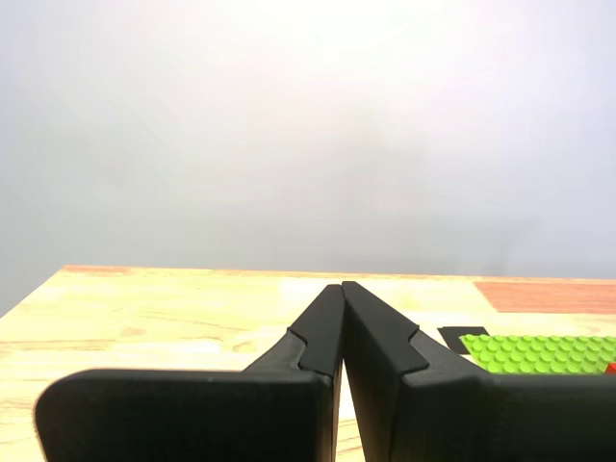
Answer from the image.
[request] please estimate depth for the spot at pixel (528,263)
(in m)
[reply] Around 1.093 m
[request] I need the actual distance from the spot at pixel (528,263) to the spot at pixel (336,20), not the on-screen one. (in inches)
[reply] Around 33.4 in
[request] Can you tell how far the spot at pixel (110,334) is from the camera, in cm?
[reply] Around 37.4 cm
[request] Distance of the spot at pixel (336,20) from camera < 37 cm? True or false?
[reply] False
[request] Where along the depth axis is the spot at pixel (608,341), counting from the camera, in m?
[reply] Around 0.411 m
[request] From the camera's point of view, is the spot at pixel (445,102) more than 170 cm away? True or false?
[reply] False
